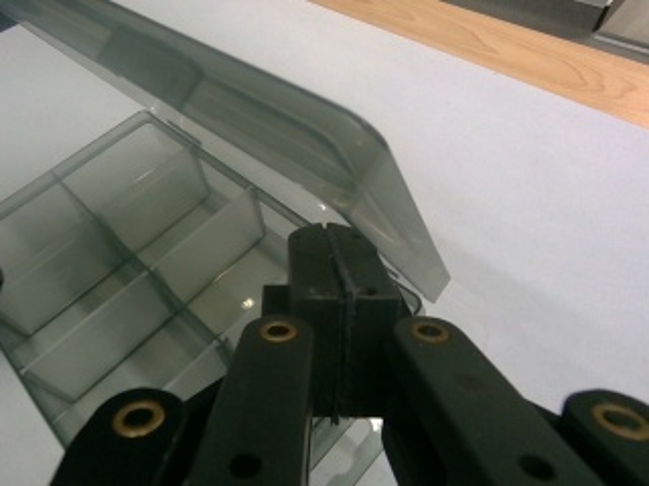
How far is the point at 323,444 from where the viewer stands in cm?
15.4

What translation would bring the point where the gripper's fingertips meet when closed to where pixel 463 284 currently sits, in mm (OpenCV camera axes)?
(70, 14, 114)

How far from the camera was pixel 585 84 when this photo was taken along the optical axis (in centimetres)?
34.5

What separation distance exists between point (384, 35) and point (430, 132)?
12.1cm

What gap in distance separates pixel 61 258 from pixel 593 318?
25.3cm

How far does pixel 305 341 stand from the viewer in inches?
2.74

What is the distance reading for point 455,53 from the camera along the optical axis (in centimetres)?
37.7

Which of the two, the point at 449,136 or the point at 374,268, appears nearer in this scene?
the point at 374,268

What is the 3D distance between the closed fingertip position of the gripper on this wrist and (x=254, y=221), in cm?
12.2

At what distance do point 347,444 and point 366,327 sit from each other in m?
0.097

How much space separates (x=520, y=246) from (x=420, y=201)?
0.057 metres

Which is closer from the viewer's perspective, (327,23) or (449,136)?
(449,136)

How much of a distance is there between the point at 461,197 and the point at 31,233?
0.244 metres

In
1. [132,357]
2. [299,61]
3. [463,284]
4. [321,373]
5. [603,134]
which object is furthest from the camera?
[299,61]

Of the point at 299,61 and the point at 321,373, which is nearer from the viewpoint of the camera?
the point at 321,373

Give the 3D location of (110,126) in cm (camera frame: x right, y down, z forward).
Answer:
(-15.8, -8.6, 31.1)

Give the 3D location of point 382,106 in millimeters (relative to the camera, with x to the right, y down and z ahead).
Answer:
(39, -95, 309)

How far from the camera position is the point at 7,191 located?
0.276 meters

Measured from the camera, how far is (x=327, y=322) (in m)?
0.079

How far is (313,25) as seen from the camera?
376 millimetres

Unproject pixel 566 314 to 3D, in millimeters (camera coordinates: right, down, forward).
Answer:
(112, 34, 216)

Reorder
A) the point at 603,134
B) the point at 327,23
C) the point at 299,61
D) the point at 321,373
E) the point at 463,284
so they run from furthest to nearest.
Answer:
1. the point at 327,23
2. the point at 299,61
3. the point at 603,134
4. the point at 463,284
5. the point at 321,373

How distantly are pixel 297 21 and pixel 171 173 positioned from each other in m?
0.224

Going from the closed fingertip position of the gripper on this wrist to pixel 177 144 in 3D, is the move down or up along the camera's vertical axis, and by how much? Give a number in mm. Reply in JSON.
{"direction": "up", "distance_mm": 63}

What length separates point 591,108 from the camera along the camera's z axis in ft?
0.977

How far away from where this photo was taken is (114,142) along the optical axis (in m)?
0.242

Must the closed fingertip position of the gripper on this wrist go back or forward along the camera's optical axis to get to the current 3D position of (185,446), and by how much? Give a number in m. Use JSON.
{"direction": "back", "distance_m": 0.057}
